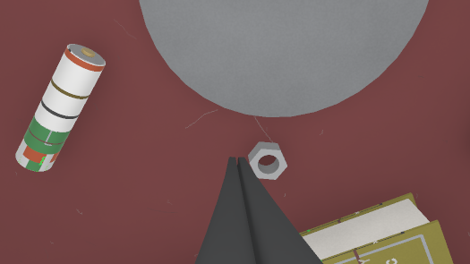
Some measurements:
lateral offset of the nut from the gripper fingers?
1.5cm to the right
lateral offset of the battery from the gripper fingers?
6.2cm to the left
Looking through the gripper camera, what's the vertical distance between the gripper's aim line and the battery?
2.1cm up
Estimate depth: the nut.
About 13.8cm
how much further forward from the fingertips to the battery
About 0.7cm
